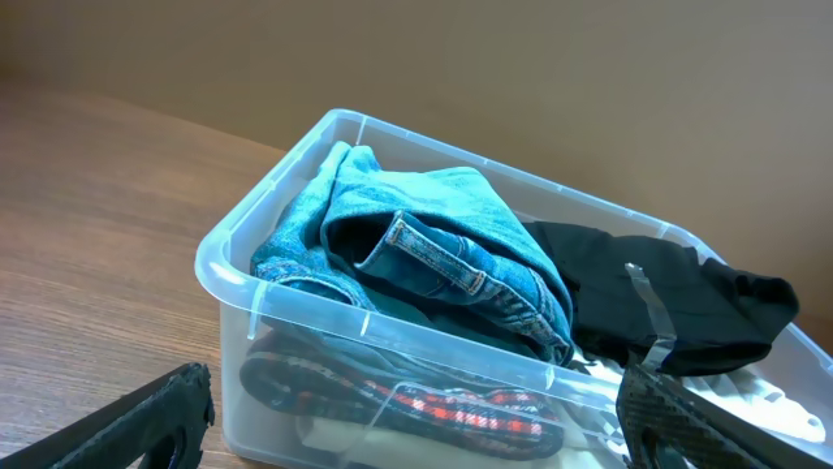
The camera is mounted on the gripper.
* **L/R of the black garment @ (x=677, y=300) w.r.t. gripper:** right
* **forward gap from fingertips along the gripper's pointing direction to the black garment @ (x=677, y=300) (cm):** 18
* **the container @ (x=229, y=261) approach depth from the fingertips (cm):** 9
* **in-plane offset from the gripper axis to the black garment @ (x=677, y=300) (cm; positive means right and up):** [18, -10]
